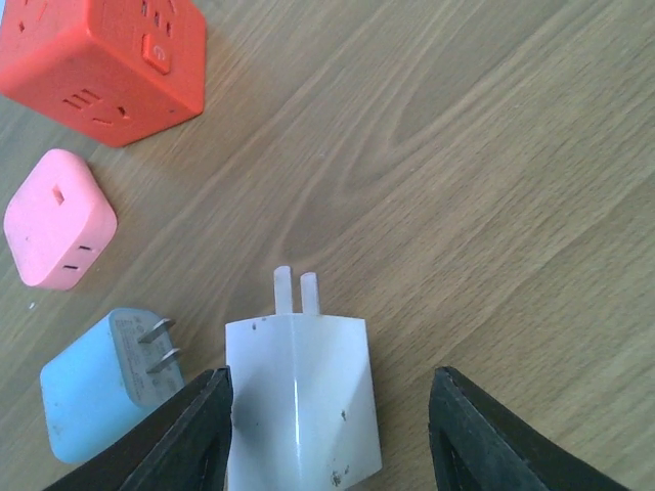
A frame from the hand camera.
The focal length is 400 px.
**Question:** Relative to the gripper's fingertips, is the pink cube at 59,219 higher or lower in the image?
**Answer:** Higher

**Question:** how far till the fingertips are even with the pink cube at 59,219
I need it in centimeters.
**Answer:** 11 cm

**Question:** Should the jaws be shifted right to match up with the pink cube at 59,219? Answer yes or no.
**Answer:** No

